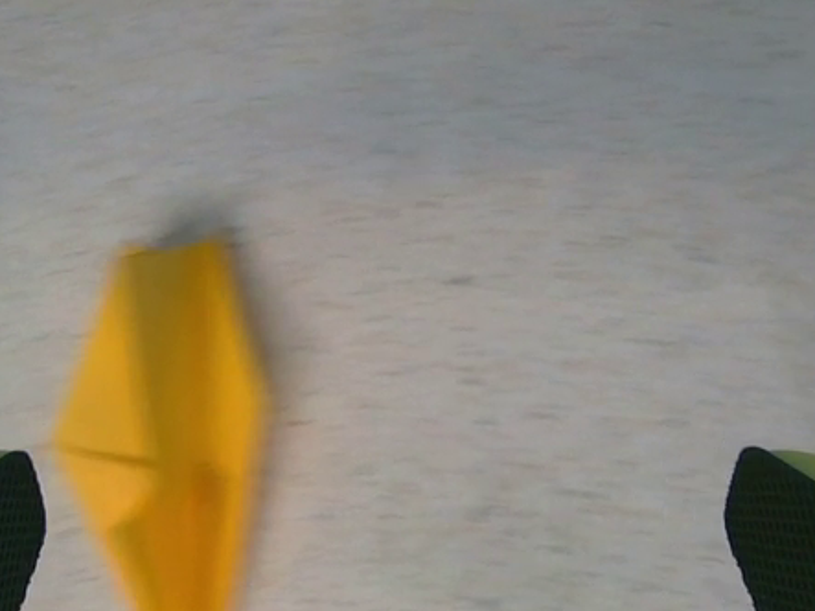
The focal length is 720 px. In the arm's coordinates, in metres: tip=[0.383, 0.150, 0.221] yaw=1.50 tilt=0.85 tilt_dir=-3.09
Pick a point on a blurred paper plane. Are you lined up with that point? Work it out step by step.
Blurred paper plane: at (170, 416)
Where the gripper would land if it went straight down: (457, 503)
Offset right in the picture ≈ -0.116 m
Offset up in the picture ≈ 0.034 m
Picture right, in the arm's axes = (cos(yaw), sin(yaw)) = (cos(1.50), sin(1.50)) = (0.071, 0.997)
Picture up, in the arm's axes = (-sin(yaw), cos(yaw)) = (-0.997, 0.071)
Move = offset right × picture right + offset up × picture up = -0.116 × (0.071, 0.997) + 0.034 × (-0.997, 0.071) = (-0.042, -0.113) m
Goal = tip + move = (0.383, 0.150) + (-0.042, -0.113) = (0.341, 0.037) m
Distance to move = √((-0.042)² + (-0.113)²) = 0.121 m
Lined up (within 0.02 m)? 0.121 ≥ 0.02, so no
